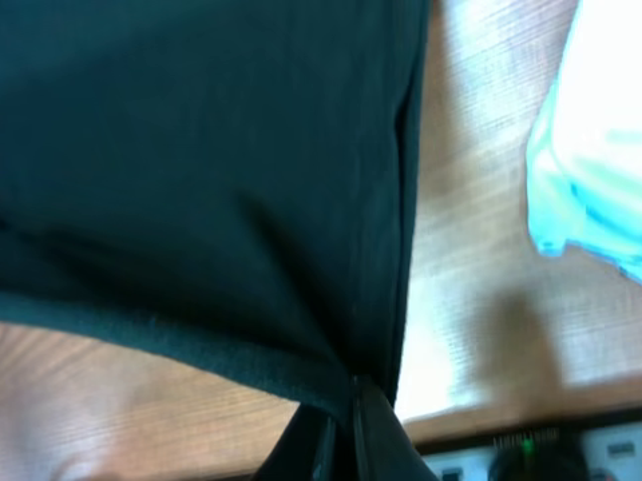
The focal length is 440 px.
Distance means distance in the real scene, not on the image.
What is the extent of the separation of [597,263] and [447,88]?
151mm

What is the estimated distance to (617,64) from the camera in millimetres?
239

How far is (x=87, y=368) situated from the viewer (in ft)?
1.448

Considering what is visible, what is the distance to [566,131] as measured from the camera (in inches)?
9.87

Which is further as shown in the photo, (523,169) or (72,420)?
(72,420)

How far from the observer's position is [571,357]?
11.45 inches

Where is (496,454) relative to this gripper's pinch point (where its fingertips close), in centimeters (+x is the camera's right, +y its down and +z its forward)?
(10.7, 10.2, 17.3)

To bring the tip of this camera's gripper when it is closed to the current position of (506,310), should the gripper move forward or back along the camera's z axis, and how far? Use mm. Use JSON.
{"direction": "forward", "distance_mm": 204}

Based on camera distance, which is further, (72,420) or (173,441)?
(72,420)

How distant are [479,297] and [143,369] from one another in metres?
0.313

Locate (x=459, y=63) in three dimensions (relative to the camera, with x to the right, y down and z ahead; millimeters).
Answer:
(90, -115, 275)

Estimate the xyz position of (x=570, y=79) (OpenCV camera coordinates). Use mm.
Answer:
(144, -93, 242)

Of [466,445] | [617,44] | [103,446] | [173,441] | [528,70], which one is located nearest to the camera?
[617,44]

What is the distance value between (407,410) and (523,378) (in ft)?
0.303

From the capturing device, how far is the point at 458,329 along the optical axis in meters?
0.313

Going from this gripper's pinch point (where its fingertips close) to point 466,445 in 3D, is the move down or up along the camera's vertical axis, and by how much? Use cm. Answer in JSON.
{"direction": "down", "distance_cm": 10.5}

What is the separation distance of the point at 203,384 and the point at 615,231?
1.143 feet

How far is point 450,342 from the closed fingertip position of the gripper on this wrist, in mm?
244

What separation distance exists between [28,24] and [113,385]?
327mm

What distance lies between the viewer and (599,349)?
28.4 centimetres

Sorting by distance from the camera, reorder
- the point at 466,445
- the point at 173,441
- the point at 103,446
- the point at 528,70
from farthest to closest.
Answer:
1. the point at 103,446
2. the point at 173,441
3. the point at 466,445
4. the point at 528,70

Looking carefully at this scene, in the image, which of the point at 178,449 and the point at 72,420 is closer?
the point at 178,449

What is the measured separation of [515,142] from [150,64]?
0.876ft

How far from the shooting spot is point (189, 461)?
1.394 ft

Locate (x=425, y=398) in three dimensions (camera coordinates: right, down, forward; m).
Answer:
(0.082, 0.123, 0.333)

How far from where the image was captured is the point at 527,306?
0.963ft

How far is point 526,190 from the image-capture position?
10.94 inches
